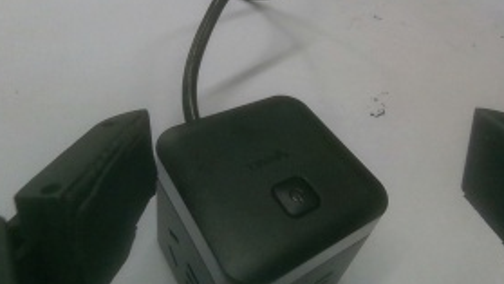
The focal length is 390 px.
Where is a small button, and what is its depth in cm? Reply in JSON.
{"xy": [295, 196], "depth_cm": 11.6}
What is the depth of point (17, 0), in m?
0.266
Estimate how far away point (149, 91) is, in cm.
22.6
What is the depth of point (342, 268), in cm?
14.1
